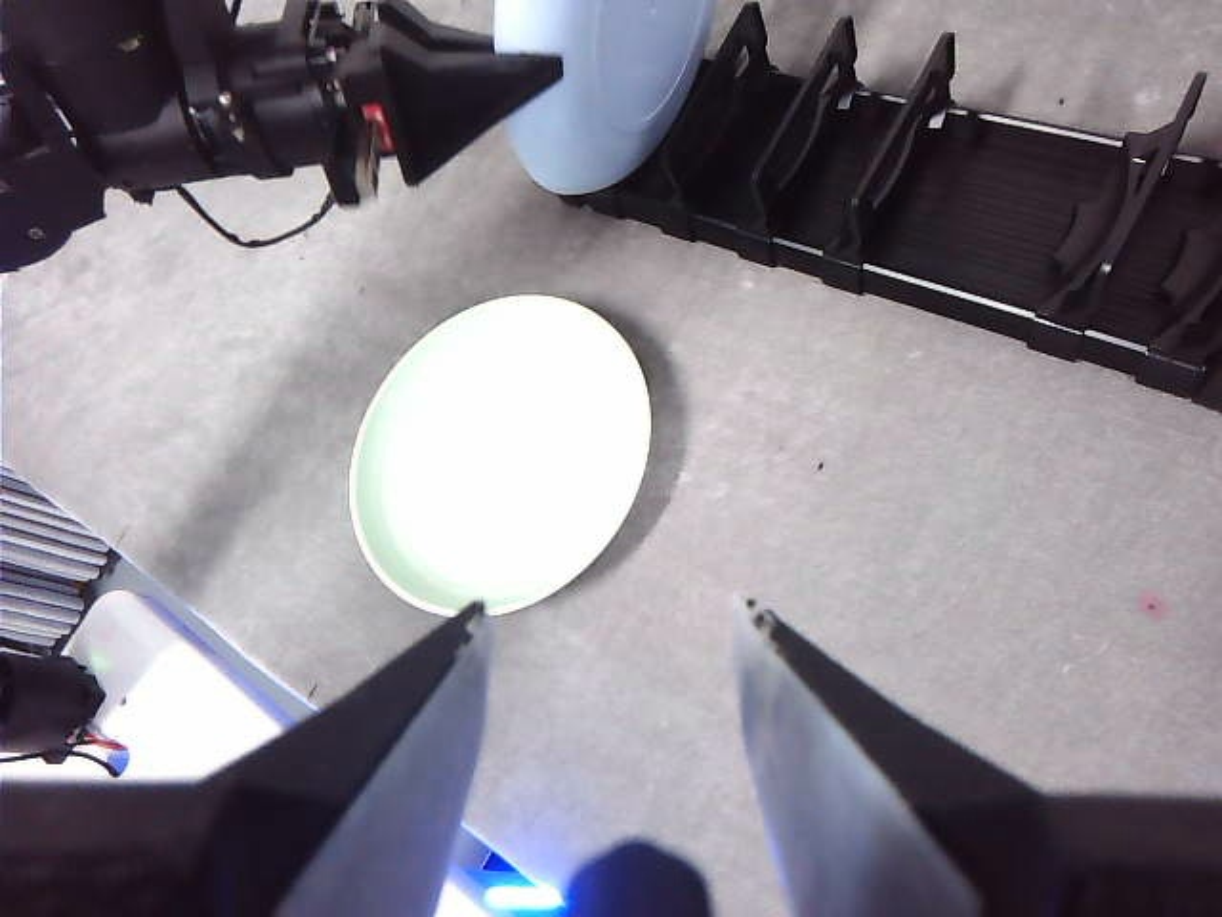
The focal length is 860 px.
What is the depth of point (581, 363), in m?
0.526
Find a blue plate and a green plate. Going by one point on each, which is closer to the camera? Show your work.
Blue plate: at (611, 79), depth ~ 40.7 cm
Green plate: at (505, 447), depth ~ 53.2 cm
Compare the depths: 40.7 < 53.2
Closer: blue plate
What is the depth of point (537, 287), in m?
0.567
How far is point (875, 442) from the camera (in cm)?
44.6
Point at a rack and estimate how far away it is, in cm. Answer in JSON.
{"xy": [991, 191], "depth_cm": 45.9}
